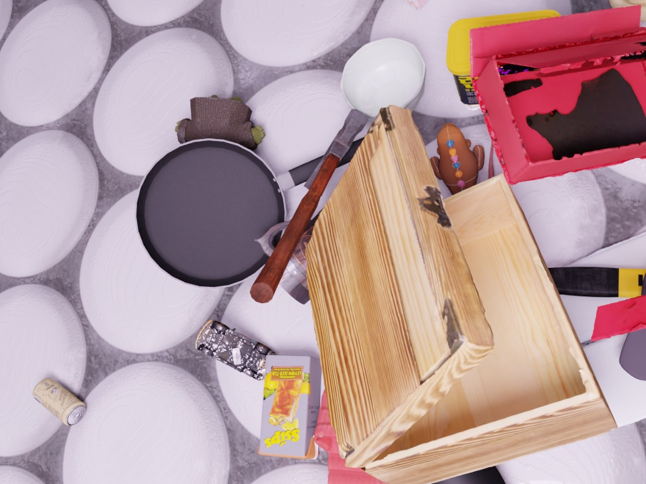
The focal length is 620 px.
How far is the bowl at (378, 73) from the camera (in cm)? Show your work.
Endpoints: (341, 76), (425, 76)
Real size ≈ 11.5 cm
Size in pixels = 425 - 341 = 84 px
Distance = focal length × real size / size in pixels = 620 × 11.5 / 84 = 84.9 cm
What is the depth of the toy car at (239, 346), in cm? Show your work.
Endpoints: (196, 337), (266, 372)
Real size ≈ 10.5 cm
Size in pixels = √((266 - 196)² + (372 - 337)²) = 78 px
Distance = focal length × real size / size in pixels = 620 × 10.5 / 78 = 83.5 cm
